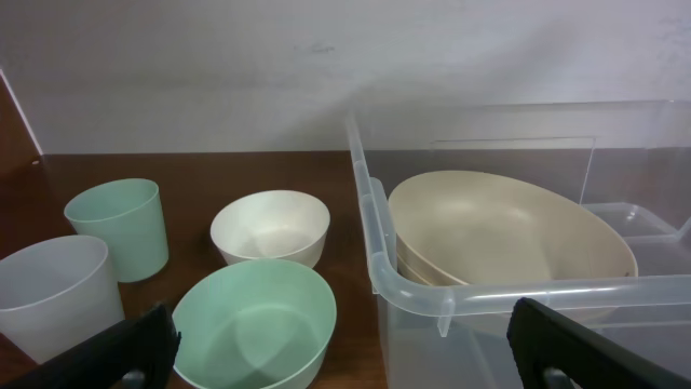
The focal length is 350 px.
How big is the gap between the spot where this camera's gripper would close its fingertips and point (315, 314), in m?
0.205

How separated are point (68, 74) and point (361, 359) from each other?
2.138 feet

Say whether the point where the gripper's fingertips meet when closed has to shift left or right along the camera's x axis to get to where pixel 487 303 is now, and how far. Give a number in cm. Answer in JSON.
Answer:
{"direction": "right", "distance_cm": 6.2}

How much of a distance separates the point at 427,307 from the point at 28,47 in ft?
2.417

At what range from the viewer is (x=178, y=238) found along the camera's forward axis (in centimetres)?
41.1

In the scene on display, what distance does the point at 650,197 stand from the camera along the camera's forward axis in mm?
425

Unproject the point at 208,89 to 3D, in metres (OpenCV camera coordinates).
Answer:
(-0.231, -0.178, 0.584)

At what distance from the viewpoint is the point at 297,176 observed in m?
0.544

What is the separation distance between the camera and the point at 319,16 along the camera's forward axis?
0.528 meters

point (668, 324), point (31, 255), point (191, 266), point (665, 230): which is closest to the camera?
point (668, 324)

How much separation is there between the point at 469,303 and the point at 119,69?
0.651 m

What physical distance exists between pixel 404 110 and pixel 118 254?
31.3cm

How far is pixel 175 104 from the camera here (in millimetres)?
598

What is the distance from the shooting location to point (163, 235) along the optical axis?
35.7cm

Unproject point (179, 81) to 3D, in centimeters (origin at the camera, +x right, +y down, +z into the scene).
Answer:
(-27.8, -18.9, 57.9)

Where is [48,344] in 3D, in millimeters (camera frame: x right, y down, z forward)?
(-200, 99, 232)

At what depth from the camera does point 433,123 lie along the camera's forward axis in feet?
1.266

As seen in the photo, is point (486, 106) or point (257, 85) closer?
point (486, 106)

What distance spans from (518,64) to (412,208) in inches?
14.37

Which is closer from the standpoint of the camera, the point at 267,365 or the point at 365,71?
the point at 267,365

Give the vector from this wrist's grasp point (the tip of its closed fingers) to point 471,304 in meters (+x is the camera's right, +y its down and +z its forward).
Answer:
(0.055, 0.013, 0.056)

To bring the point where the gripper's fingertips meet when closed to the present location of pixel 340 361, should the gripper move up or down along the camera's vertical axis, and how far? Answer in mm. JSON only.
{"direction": "down", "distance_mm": 95}

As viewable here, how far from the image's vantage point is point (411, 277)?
0.916 ft

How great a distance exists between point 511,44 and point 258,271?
0.510 metres

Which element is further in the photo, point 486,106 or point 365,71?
point 365,71

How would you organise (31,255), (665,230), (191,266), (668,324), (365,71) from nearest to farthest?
(668,324), (31,255), (191,266), (665,230), (365,71)

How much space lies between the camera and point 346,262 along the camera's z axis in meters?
0.371
